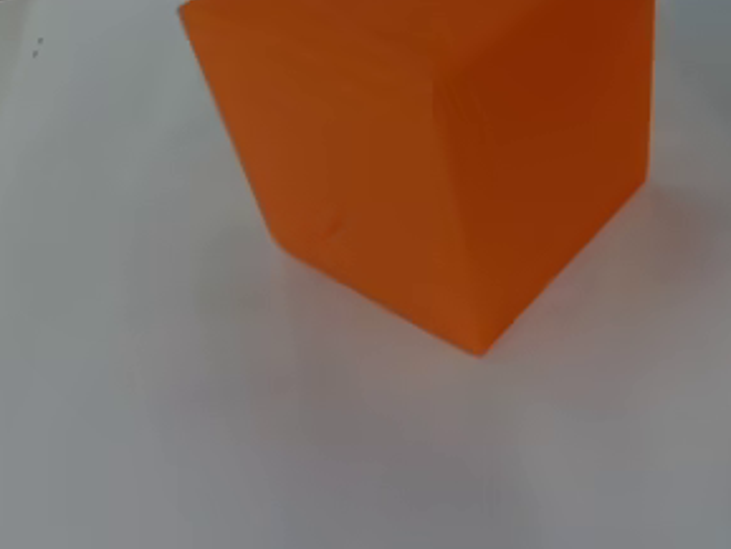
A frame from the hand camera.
Operator: Which object, pixel (504, 347) or the cube at pixel (441, 137), has more distance to the camera? Answer in a sentence.
Robot: Of pixel (504, 347) and the cube at pixel (441, 137), the one sitting further away is pixel (504, 347).
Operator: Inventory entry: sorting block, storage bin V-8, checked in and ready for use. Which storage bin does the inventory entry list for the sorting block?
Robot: The entry lists storage bin V-8.
Operator: Looking at this photo, what's the depth of pixel (512, 514)? A rough figure will do. Tell me briefly.
Robot: The distance between the lens and pixel (512, 514) is 213 millimeters.
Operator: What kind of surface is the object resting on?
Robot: A plain, pale grey or white surface
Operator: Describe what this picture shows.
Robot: A close view from above of an orange block with flat sides, cut off by the top of the frame, on a plain pale surface.
Operator: Taking depth into account, what's the distance between pixel (504, 347) and the cube at pixel (441, 137)? A rough figure will do. Answer in a sentence.
Robot: The distance separating pixel (504, 347) and the cube at pixel (441, 137) is roughly 83 millimeters.
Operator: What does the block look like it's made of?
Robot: It looks like smooth plastic, though the photo alone can't confirm that.
